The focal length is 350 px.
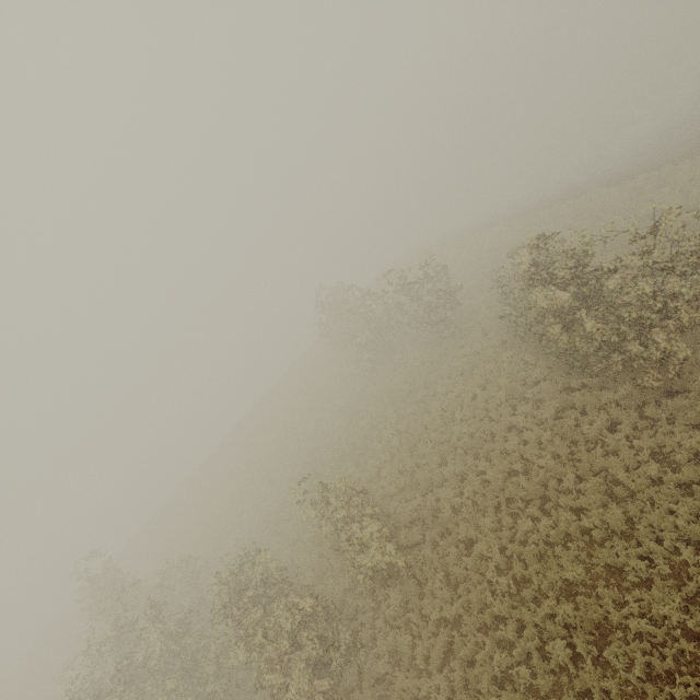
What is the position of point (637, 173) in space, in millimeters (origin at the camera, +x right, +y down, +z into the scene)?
(18354, -11292, 22375)

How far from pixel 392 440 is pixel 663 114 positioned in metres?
31.4

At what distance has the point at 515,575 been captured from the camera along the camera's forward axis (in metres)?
10.3

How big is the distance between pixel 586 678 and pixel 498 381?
10.8m

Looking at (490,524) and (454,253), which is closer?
(490,524)

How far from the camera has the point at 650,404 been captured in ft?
37.4

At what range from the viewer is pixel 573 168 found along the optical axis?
2983 centimetres

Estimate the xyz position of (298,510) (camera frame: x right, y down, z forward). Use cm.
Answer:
(-303, 936, 2044)

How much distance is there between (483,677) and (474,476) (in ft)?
19.6

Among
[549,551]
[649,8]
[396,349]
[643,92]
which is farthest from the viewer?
[649,8]

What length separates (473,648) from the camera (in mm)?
9891

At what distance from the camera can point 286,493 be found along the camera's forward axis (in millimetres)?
22422

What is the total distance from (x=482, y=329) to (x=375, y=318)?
24.7 feet

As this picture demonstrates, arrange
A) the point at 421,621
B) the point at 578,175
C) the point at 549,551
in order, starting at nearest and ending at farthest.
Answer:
the point at 549,551 < the point at 421,621 < the point at 578,175

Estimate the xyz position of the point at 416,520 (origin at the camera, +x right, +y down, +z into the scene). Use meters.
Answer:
(2.75, 7.07, 14.54)

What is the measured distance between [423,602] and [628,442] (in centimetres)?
830

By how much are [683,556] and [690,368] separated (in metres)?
5.78

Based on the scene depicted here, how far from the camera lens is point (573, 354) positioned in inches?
523

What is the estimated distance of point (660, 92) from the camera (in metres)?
29.2

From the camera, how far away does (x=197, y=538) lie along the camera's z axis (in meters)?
26.1

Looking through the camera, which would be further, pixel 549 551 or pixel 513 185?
pixel 513 185

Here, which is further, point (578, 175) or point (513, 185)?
point (513, 185)
